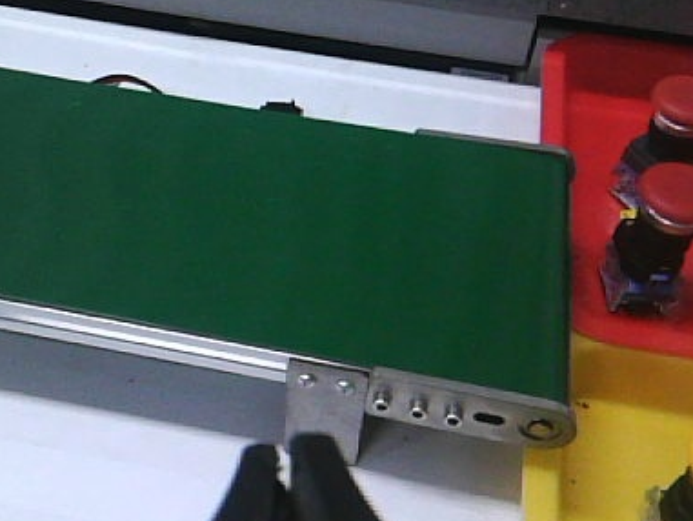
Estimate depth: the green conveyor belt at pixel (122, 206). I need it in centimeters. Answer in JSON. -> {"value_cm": 40.5}
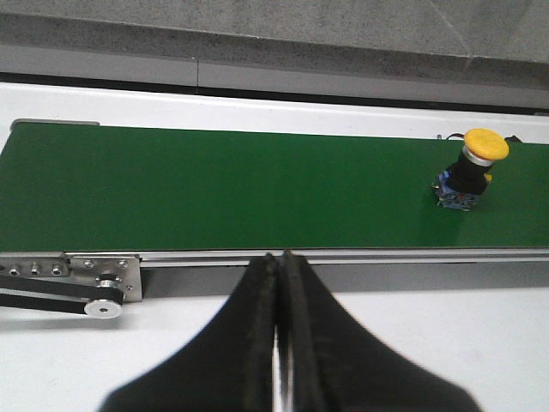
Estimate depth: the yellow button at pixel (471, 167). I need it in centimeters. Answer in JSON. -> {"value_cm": 36.9}
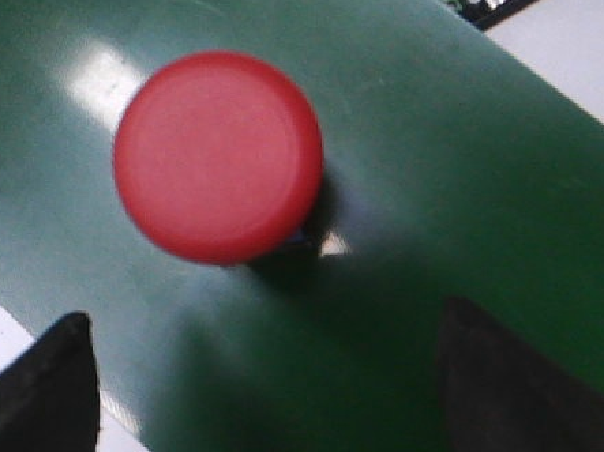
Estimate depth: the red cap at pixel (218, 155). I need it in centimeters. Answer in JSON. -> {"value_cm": 11.6}
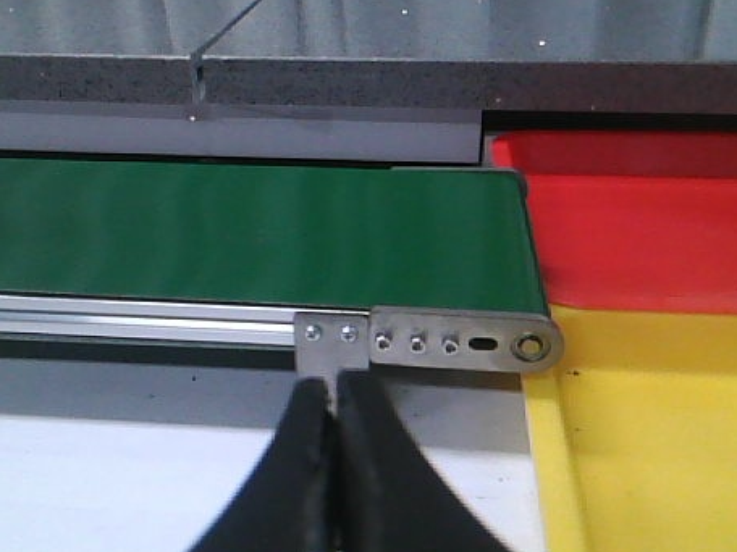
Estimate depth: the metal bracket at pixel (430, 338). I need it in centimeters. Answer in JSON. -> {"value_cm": 34.5}
